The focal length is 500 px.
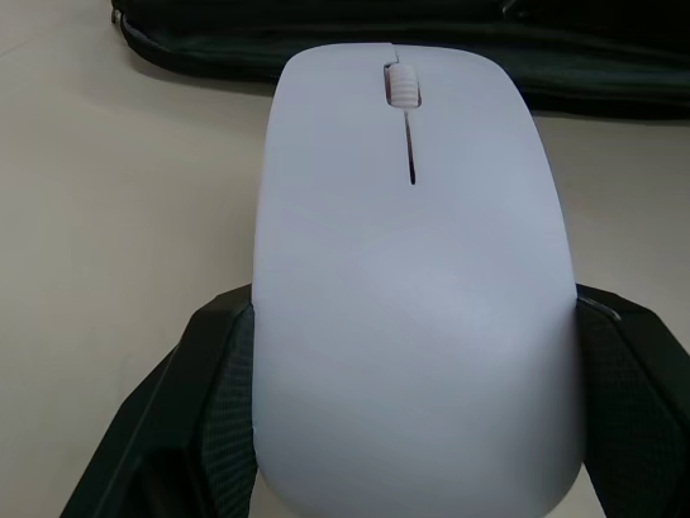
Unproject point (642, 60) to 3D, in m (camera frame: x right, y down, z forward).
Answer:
(0.137, -0.091, 0.221)

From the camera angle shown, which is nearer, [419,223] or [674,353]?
[674,353]

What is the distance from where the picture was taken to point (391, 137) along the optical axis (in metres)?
0.099

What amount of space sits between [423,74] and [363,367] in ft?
0.236

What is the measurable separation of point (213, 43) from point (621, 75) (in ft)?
0.629

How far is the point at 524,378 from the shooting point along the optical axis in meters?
0.078

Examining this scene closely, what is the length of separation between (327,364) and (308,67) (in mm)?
73

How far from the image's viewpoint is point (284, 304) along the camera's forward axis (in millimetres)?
82

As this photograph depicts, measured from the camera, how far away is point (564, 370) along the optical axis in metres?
0.080

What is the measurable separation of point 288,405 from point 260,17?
0.672ft

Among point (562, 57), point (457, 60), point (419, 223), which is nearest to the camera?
point (419, 223)

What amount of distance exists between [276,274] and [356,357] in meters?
0.020

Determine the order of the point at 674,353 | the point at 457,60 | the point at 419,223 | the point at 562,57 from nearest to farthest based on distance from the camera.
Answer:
the point at 674,353 < the point at 419,223 < the point at 457,60 < the point at 562,57

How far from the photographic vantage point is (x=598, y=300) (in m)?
0.083

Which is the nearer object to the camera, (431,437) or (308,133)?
(431,437)

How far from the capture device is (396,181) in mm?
92

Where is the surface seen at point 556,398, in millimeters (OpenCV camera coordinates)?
(34, 22, 79)

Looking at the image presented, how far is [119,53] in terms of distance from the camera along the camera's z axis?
26.8cm

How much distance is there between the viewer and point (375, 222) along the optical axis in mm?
88

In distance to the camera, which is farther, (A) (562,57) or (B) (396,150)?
(A) (562,57)

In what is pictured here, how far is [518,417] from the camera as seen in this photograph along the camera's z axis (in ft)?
0.253

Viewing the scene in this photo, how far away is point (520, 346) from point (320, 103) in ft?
0.210

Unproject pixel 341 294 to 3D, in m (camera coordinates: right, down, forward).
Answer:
(-0.001, 0.006, 0.082)
